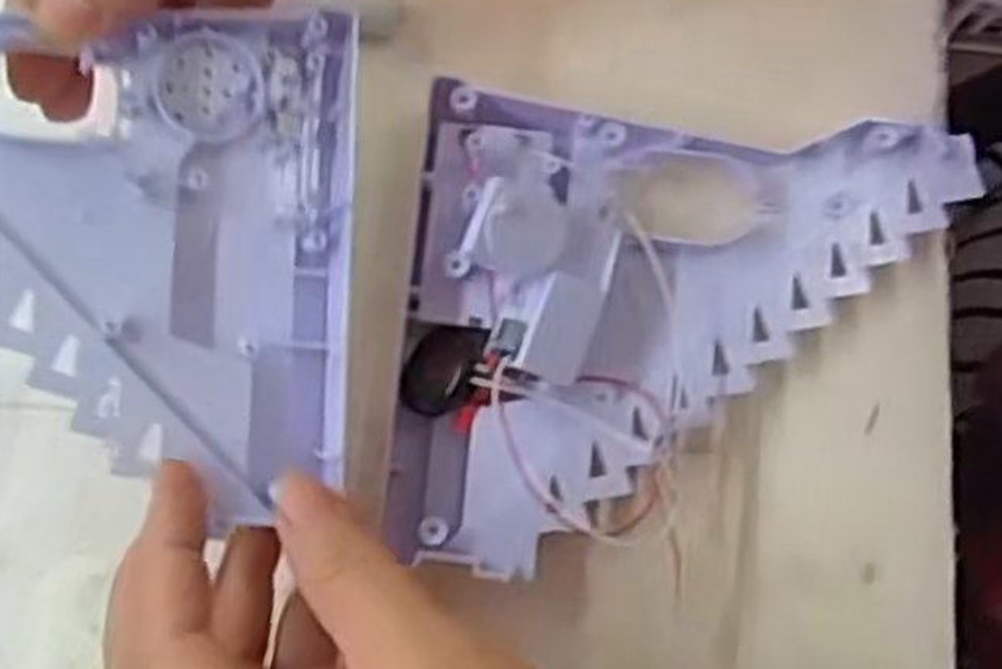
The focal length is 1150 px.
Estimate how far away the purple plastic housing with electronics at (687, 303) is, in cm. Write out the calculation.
Endpoints: (419, 186), (982, 182)
Real size ≈ 15.4 cm
Size in pixels = sqrt((982 - 419)^2 + (186 - 182)^2) = 563 px
Depth = focal length * real size / size in pixels = 1150 * 15.4 / 563 = 31.5 cm
